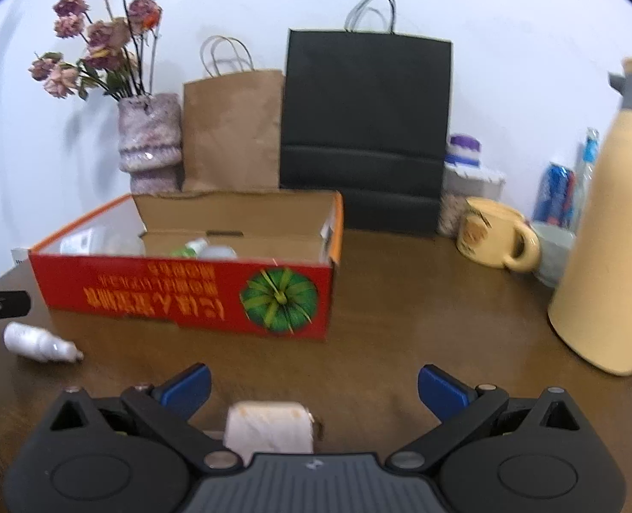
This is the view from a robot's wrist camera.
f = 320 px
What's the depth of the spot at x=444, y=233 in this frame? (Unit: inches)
19.8

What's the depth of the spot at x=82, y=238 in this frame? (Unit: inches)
9.5

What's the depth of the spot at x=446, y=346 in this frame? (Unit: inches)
9.8

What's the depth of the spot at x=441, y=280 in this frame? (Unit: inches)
14.2

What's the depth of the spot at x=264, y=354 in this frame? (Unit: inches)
9.2

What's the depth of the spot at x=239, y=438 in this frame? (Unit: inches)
5.2

